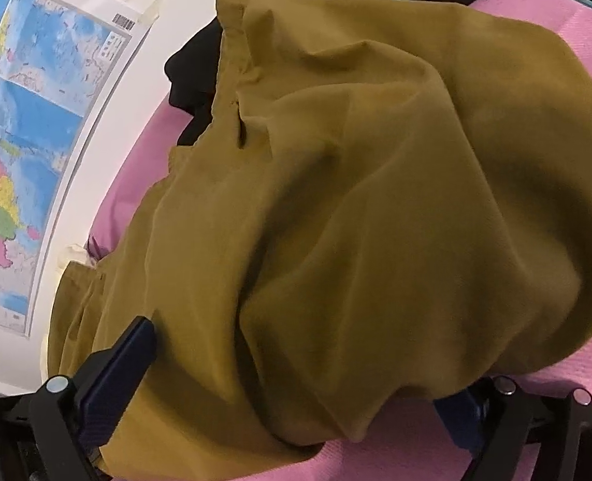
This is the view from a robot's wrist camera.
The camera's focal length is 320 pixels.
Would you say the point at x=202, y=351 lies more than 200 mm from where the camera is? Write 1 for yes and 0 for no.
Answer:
0
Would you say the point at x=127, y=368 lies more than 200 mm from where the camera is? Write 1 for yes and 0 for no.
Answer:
0
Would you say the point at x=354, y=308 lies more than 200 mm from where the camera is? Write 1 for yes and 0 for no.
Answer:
0
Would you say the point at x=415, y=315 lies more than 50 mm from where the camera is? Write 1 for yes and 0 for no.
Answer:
1
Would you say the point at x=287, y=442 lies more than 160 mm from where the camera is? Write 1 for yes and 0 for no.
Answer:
0
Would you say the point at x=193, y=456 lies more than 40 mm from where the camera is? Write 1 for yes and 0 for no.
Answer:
1
